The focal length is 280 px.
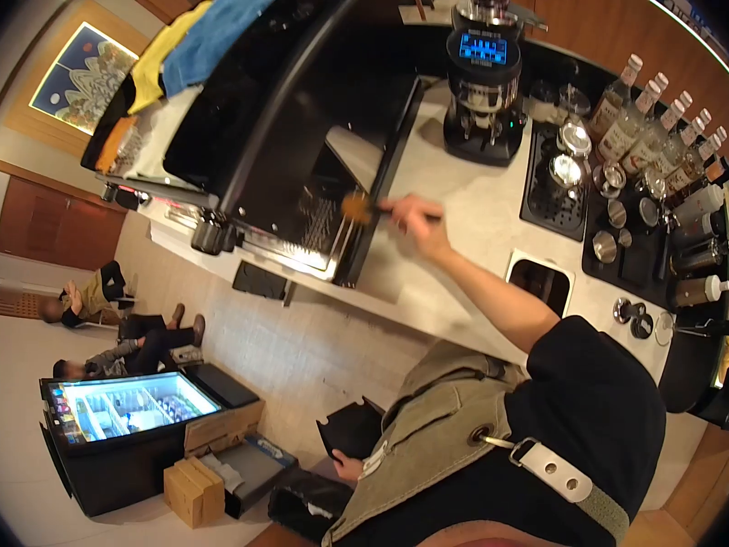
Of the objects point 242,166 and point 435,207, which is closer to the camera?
point 242,166

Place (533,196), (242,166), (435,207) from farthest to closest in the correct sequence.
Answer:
(533,196), (435,207), (242,166)

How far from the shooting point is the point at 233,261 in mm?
877

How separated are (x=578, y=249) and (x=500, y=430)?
0.537m

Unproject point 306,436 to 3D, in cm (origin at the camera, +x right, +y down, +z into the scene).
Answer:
(-37.3, 105.7, 156.8)

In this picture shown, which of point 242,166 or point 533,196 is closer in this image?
point 242,166

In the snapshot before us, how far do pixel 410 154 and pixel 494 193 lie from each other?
0.232 meters

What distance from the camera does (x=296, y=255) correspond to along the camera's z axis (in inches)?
22.25

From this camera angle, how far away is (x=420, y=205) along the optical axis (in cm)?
41.1

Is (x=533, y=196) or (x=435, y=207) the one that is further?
(x=533, y=196)

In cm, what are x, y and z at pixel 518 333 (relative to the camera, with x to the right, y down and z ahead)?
(24.2, 9.3, 38.6)

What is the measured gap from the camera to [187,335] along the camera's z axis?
2.126 meters

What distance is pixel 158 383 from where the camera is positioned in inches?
53.95

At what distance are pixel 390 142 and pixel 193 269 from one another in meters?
2.215

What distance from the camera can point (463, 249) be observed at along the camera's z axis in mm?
604

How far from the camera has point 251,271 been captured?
0.847 metres

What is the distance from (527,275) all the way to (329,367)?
4.149 feet

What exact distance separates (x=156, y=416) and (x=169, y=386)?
41.2 cm

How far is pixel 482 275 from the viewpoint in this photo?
1.400 ft

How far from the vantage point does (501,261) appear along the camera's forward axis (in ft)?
1.861

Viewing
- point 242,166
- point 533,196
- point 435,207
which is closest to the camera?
point 242,166

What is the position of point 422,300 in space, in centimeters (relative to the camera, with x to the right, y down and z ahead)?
(12.8, 6.0, 61.2)

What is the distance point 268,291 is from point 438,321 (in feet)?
1.648
